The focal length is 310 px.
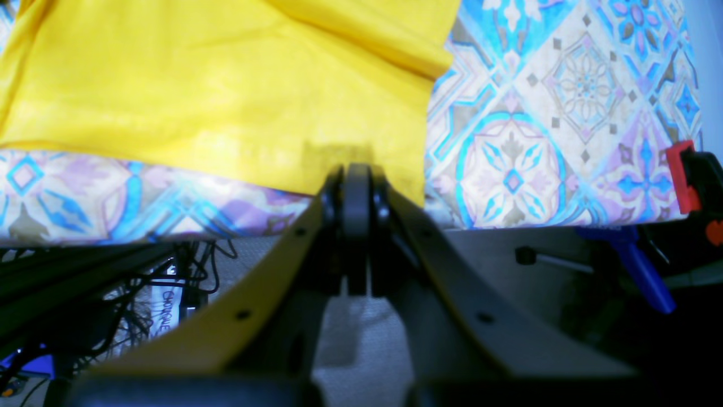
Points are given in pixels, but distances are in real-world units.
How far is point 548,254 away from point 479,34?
1.086 metres

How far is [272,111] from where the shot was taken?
0.494 ft

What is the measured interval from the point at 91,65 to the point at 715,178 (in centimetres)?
39.7

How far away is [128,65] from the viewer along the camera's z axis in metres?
0.132

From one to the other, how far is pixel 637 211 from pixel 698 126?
0.359 feet

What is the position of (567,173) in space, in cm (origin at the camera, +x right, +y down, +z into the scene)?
(14.1, -2.1, 21.2)

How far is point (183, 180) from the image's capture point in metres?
0.141

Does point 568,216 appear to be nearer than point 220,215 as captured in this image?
No

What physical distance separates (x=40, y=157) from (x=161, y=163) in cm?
4.5

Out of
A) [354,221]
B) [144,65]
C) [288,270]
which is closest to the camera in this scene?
[288,270]

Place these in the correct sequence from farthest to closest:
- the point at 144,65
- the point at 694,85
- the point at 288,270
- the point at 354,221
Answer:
the point at 694,85 > the point at 144,65 > the point at 354,221 > the point at 288,270

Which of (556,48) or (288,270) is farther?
(556,48)

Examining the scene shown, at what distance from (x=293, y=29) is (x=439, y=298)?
14.8 cm

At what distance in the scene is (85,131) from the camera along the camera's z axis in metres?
0.128

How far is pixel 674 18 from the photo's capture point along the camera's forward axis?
0.251 m

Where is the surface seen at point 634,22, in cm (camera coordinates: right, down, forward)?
(20.9, -13.9, 23.4)

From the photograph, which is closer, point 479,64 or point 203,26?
point 203,26

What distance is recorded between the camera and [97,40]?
129 mm

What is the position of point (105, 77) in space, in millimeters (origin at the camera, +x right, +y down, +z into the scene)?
(-109, -54, 130)

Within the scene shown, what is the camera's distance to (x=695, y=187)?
0.240 meters

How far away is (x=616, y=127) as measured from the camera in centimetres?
22.6

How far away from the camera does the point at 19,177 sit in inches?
4.90

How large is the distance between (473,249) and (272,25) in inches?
40.17
